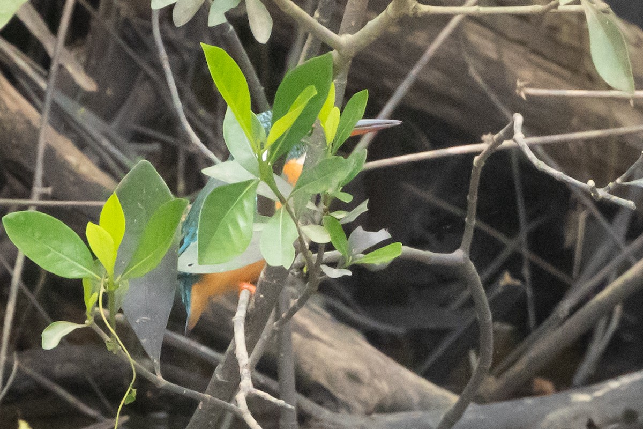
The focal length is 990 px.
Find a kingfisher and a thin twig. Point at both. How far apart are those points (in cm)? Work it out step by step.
Kingfisher: at (252, 271), depth ≈ 57.4 cm
Thin twig: at (174, 90), depth ≈ 52.7 cm
Gap across the image ≈ 10.6 cm
Depth gap = 57.4 - 52.7 = 4.7 cm
Straight-line distance = √(gap across the image² + depth gap²) = √(10.6² + 4.7²) = 11.6 cm
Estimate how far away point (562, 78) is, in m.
0.65
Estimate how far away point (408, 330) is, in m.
0.81
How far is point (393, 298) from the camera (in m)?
0.81
